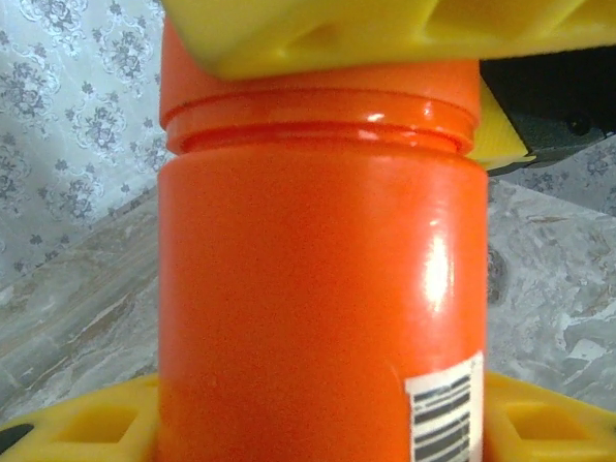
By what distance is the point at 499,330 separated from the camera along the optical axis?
0.372 m

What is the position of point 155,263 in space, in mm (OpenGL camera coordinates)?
(-165, -35, -440)

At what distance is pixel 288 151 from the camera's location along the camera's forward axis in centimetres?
4.8

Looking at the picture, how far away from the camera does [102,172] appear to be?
19.00 inches

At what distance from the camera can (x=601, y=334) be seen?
36.7cm

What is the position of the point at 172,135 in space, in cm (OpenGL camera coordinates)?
(-1.9, 1.4, -5.8)

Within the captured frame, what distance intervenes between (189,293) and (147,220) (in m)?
0.475

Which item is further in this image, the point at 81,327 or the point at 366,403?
the point at 81,327

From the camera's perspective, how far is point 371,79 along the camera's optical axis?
0.047 metres

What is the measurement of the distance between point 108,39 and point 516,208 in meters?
0.512

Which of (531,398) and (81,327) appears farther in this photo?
(81,327)

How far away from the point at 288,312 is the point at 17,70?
0.449 meters

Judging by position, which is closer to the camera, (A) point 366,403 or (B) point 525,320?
(A) point 366,403

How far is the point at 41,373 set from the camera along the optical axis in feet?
1.127

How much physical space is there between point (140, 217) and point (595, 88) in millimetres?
488

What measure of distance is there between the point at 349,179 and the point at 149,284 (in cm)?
41.1

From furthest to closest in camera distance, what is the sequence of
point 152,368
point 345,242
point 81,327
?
point 81,327, point 152,368, point 345,242

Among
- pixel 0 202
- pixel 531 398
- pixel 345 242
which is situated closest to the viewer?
pixel 345 242

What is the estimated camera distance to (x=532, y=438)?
0.067m

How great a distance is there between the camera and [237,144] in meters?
0.052

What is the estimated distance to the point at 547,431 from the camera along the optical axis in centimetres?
6.5

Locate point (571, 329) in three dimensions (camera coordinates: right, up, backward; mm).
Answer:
(246, -92, -371)

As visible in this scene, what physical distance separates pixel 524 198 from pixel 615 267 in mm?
133
